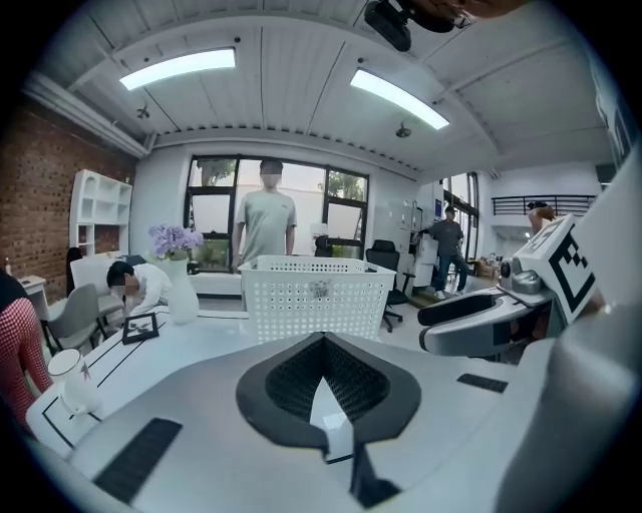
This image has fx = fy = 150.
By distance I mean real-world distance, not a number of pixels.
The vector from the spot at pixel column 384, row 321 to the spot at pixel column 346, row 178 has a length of 2.76 metres.
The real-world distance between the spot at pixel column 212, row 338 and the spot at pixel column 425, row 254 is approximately 3.41 metres.
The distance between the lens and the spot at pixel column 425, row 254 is 2.71 metres.
